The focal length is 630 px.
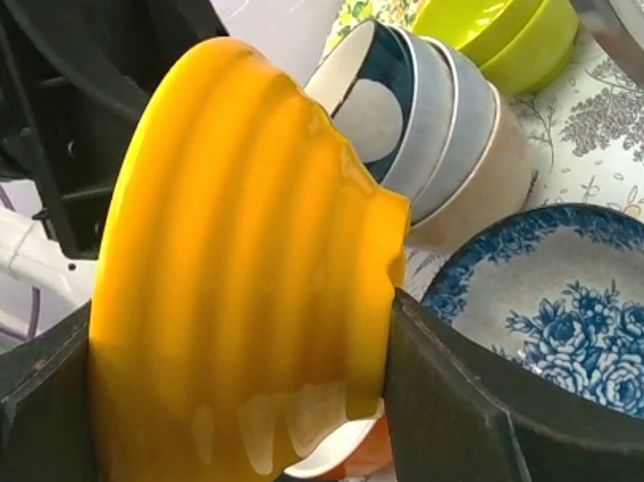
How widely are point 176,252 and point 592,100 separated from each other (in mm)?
361

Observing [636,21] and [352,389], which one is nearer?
[352,389]

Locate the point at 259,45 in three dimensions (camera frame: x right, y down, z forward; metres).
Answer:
(-0.083, -0.260, 0.814)

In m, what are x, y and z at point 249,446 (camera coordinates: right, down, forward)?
(-0.014, 0.040, 0.123)

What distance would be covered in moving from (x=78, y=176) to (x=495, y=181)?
23.6 cm

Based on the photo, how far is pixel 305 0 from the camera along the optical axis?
811mm

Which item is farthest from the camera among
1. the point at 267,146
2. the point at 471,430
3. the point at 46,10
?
the point at 46,10

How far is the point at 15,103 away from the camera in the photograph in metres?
0.21

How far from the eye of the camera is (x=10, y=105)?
0.22m

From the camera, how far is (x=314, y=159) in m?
0.13

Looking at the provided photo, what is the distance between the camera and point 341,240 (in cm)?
13.1

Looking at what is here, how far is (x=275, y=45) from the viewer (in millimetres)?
820

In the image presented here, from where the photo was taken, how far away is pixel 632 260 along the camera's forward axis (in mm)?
250

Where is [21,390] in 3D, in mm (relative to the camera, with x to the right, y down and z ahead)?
(-41, 20, 81)

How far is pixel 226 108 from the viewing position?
0.12m

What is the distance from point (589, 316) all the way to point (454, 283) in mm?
57

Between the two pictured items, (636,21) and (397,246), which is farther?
(636,21)

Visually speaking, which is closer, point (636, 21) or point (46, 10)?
point (46, 10)

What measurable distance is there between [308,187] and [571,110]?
334 mm

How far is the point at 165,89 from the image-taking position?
0.394 ft

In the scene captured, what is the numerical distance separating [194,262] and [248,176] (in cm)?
2.1

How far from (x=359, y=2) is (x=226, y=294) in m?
0.75

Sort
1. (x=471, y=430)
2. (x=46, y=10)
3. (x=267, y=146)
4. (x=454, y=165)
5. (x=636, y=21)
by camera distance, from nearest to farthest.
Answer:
(x=471, y=430), (x=267, y=146), (x=46, y=10), (x=636, y=21), (x=454, y=165)
